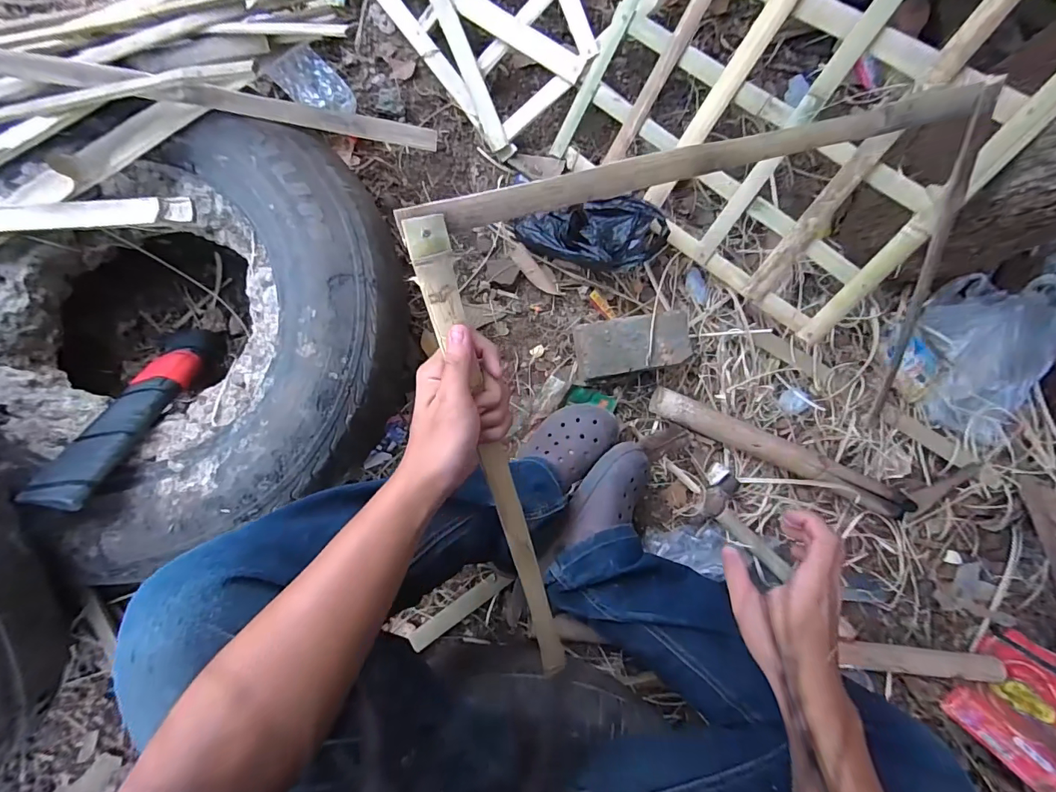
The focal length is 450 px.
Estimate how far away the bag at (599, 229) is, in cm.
67.5
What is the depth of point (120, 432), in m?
0.503
